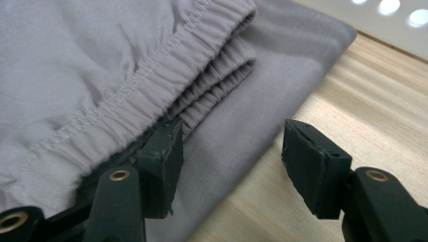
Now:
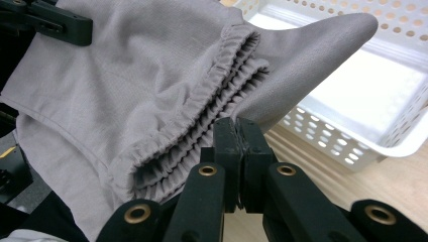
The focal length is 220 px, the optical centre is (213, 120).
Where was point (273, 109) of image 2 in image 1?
moved
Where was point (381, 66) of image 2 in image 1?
out of view
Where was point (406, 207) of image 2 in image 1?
out of view
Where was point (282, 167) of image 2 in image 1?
on the gripper
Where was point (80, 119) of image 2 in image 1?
out of view
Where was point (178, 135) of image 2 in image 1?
moved
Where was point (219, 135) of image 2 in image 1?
on the gripper
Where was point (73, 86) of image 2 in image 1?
out of view
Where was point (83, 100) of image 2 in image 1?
out of view
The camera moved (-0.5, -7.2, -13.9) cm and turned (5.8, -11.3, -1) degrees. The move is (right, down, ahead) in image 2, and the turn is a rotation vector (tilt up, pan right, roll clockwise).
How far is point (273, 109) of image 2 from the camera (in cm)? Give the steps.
Same point in image 1: it moved, so can't triangulate
Estimated depth ~ 12.6 cm
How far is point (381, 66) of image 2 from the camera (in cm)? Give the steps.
Same point in image 1: out of view, so can't triangulate
Estimated depth ~ 28.9 cm
